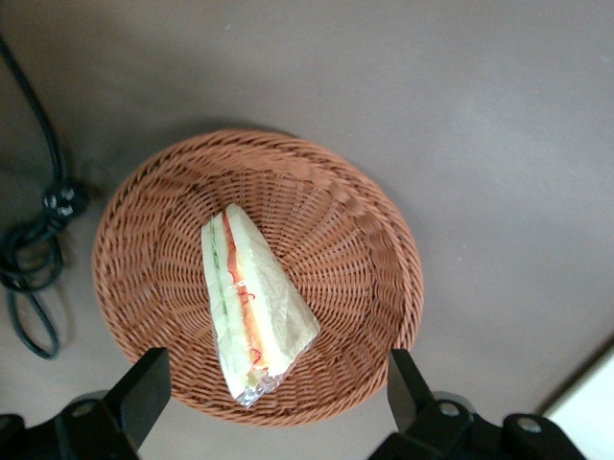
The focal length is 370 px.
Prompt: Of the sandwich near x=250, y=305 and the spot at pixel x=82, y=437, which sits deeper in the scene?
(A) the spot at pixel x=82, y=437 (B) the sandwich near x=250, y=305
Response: B

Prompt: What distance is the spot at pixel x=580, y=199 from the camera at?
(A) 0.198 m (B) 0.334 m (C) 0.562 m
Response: B

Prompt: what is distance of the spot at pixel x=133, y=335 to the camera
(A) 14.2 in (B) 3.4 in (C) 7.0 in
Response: A

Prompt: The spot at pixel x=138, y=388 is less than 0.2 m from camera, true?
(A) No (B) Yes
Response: B

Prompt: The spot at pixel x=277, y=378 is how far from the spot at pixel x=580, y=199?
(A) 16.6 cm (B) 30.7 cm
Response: B

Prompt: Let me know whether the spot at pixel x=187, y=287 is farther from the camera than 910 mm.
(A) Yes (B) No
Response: B

